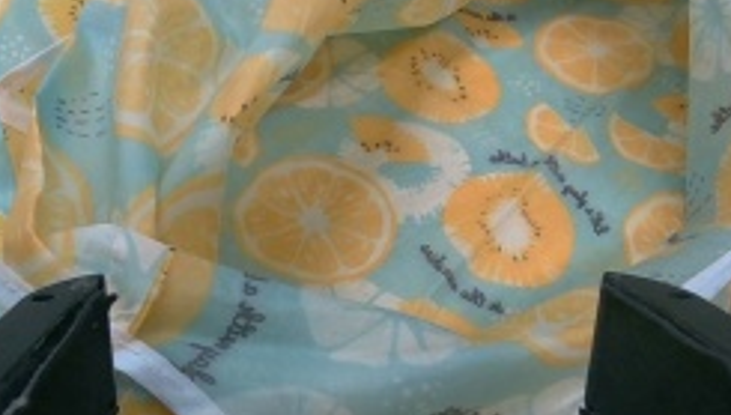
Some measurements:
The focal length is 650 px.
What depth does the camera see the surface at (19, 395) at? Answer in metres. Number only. 0.06
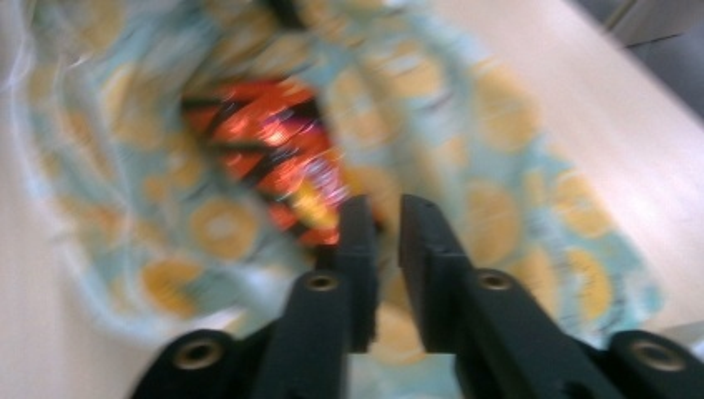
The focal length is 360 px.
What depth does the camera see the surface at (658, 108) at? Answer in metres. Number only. 0.33
